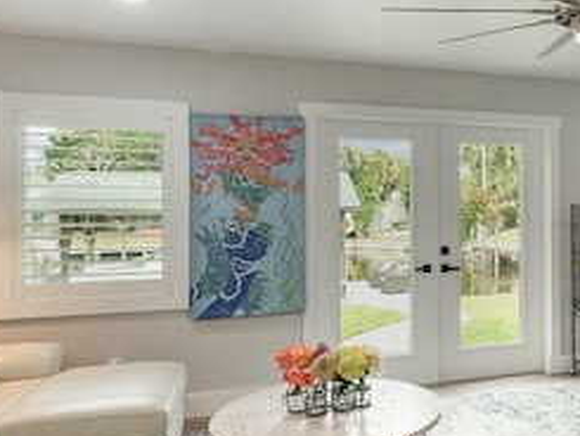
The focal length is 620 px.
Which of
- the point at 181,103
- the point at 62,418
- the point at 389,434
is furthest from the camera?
the point at 181,103

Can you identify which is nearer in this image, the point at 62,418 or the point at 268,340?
the point at 62,418

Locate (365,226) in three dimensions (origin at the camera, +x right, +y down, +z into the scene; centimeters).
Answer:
(59, 6, 459)

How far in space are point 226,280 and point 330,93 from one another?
1489mm

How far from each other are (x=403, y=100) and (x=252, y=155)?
1172 millimetres

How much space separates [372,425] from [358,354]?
301 mm

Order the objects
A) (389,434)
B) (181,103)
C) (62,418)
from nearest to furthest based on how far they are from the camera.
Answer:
(389,434) → (62,418) → (181,103)

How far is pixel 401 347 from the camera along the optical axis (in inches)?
183

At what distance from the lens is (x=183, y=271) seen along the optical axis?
14.5ft

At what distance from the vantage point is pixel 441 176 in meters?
4.62

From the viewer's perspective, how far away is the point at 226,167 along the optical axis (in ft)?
14.5

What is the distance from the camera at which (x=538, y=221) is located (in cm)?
474

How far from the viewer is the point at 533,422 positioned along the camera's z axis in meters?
3.66

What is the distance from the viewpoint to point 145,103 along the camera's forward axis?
14.5ft

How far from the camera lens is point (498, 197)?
4.70 m

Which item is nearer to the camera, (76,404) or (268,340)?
(76,404)

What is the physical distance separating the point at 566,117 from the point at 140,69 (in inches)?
125

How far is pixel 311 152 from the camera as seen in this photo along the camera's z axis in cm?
450

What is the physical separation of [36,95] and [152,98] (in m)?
0.63

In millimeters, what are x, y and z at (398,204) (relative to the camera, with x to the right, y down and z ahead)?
(838, -98, 4604)

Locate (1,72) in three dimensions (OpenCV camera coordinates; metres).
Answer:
(-1.62, -0.88, 4.41)

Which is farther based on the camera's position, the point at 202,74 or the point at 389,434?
the point at 202,74

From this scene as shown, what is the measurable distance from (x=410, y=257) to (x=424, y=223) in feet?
0.90
